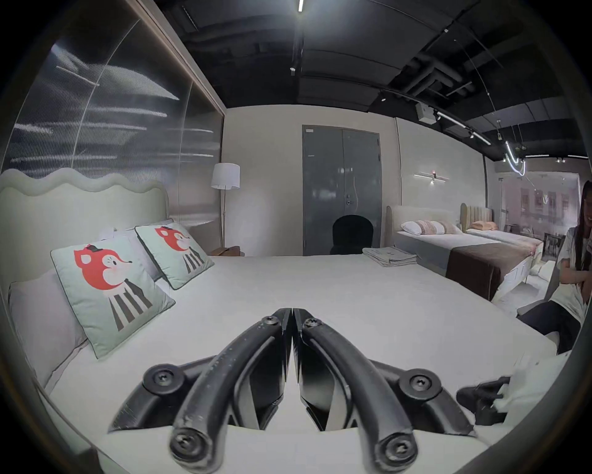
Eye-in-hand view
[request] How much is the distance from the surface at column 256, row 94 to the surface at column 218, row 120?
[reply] 2.9 feet
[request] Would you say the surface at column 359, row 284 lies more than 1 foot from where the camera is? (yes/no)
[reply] Yes
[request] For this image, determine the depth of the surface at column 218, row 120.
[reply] 7.7 feet
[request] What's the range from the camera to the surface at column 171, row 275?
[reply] 2.4 feet
